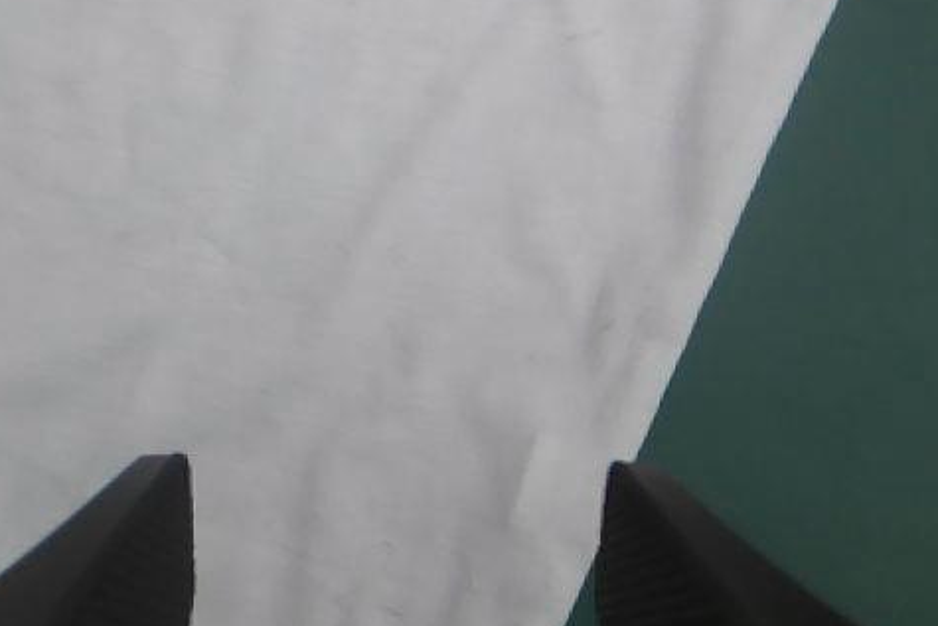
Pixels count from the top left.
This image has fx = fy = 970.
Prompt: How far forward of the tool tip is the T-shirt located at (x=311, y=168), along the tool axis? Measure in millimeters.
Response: 133mm.

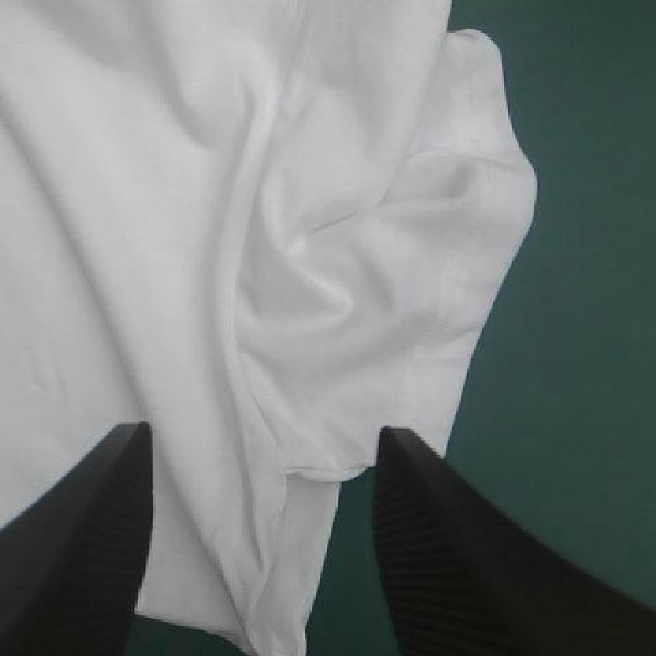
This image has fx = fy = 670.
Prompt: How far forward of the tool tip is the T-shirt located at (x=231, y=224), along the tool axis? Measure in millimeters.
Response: 153mm.

